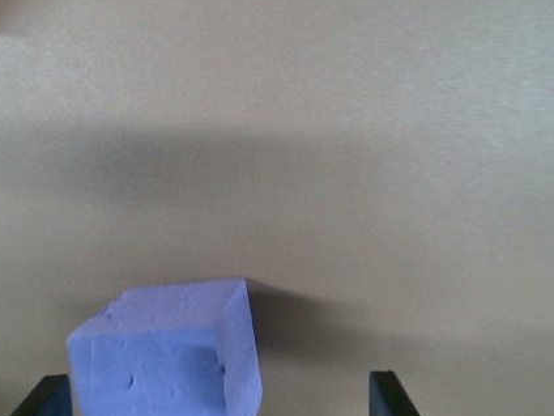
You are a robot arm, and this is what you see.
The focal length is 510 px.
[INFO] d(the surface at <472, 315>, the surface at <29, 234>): 215 mm
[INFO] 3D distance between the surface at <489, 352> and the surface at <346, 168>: 103 mm
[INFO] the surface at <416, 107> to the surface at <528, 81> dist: 46 mm
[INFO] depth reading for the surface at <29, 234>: 249 mm
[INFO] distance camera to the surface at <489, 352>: 229 mm
